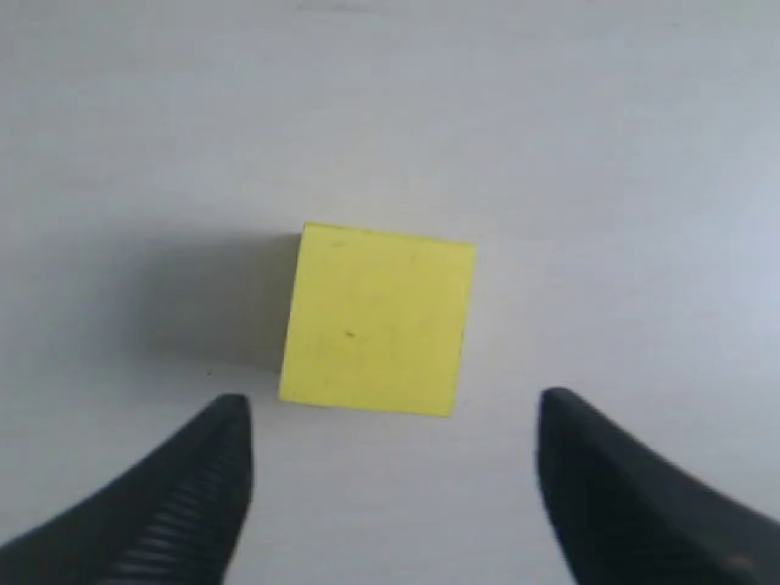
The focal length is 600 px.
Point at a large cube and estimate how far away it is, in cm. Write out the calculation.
Pixel: (380, 299)
Edge pixels: (366, 409), (389, 235)
Apparent span = √((389 - 366)² + (409 - 235)²) = 176 px
True span ≈ 6.0 cm
Distance from the camera = focal length × true span / apparent span = 600 × 6.0 / 176 = 20.5 cm
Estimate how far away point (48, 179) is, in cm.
24.9
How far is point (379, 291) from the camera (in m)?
0.206
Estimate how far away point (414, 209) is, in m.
0.269
